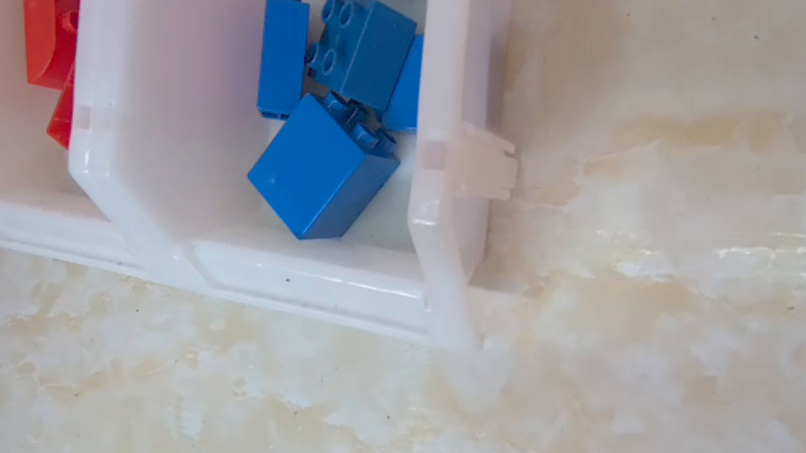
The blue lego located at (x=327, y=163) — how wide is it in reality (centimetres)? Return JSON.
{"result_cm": 4.0}
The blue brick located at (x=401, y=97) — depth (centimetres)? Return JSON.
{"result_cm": 21.4}
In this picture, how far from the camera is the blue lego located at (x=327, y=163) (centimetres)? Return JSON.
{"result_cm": 21.4}
